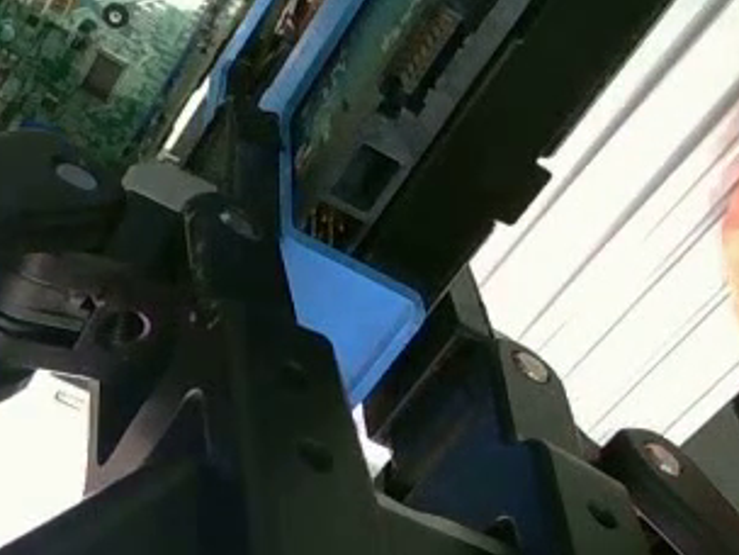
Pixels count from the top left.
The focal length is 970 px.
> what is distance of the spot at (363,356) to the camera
0.12 meters.
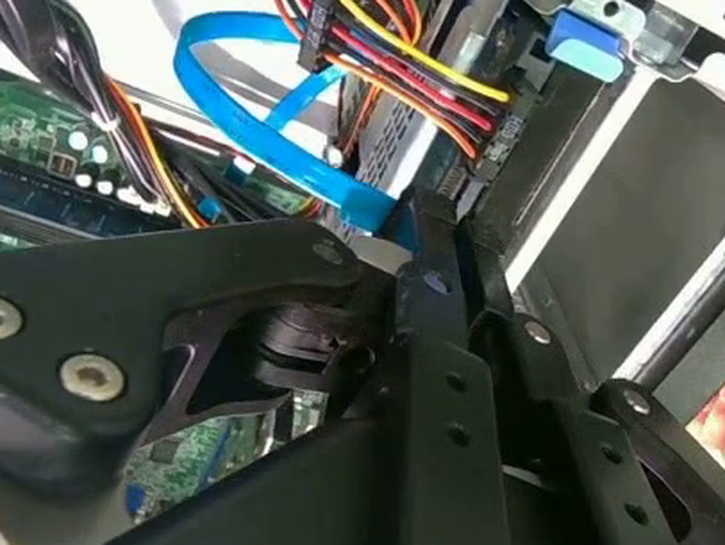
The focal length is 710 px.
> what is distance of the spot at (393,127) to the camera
0.21 meters.
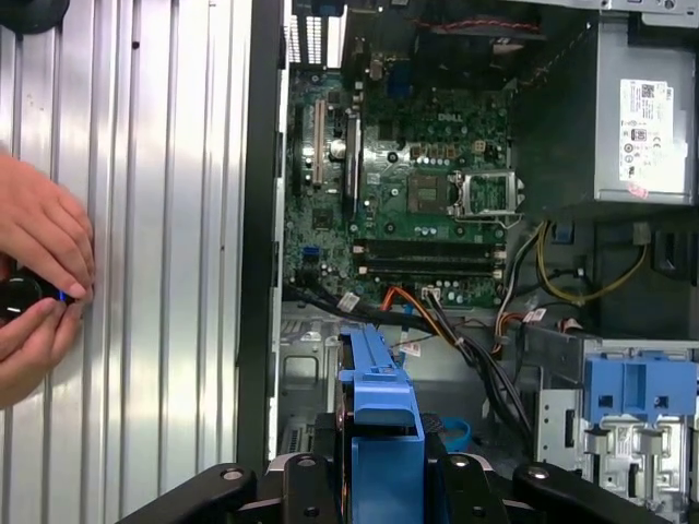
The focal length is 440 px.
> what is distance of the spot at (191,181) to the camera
0.46 meters.
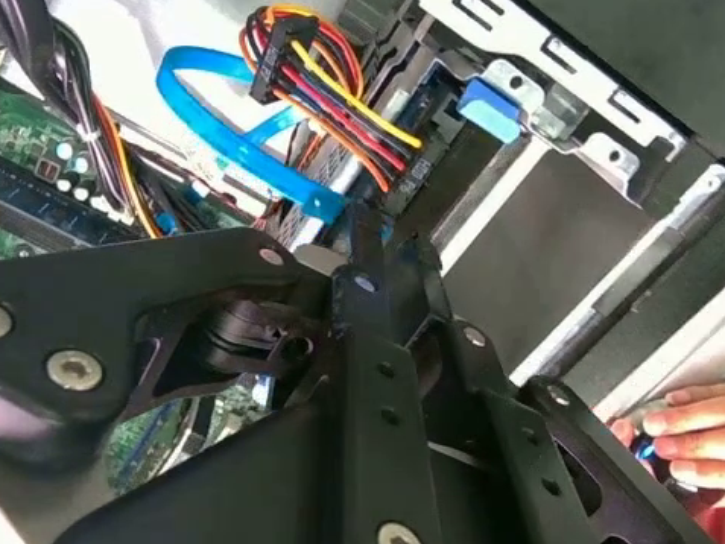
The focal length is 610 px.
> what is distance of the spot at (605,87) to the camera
0.15 meters.
